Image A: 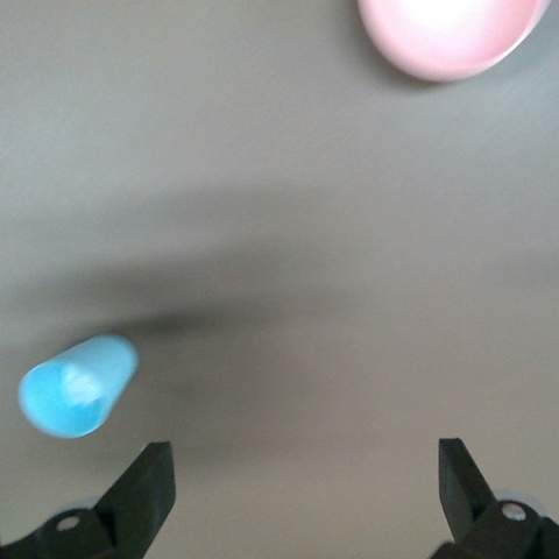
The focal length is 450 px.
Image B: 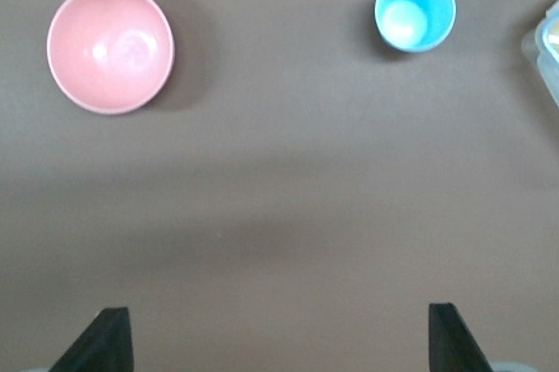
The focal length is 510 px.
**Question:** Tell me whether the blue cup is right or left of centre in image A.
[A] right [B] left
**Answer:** B

